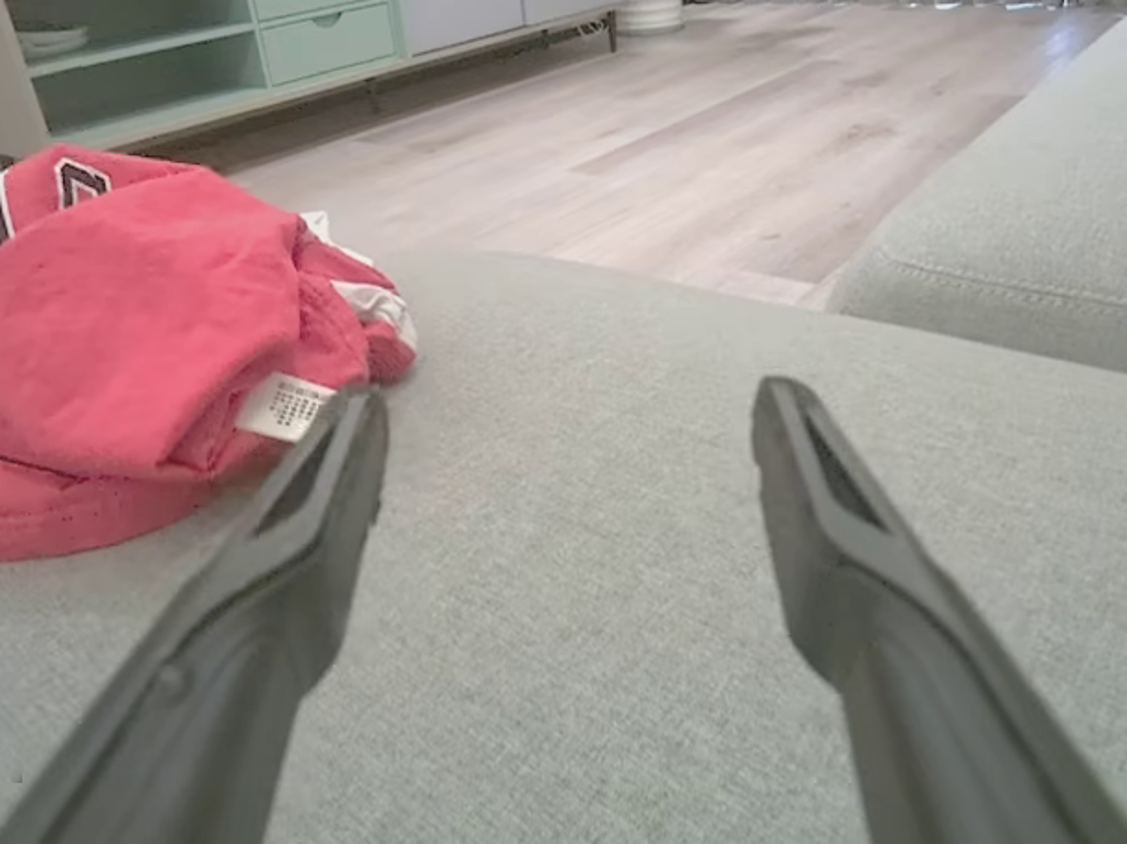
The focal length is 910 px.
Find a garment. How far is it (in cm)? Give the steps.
Position in the image: (139, 289)
Opposite edges: (40, 553), (227, 184)
Size in the image = √((227 − 40)² + (553 − 184)²) = 414 px
Physical size ≈ 15.9 cm
Distance = focal length × physical size / size in the image = 910 × 15.9 / 414 = 34.9 cm
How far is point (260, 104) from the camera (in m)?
2.22
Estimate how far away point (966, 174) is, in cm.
65.0
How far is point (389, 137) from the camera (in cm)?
241.9
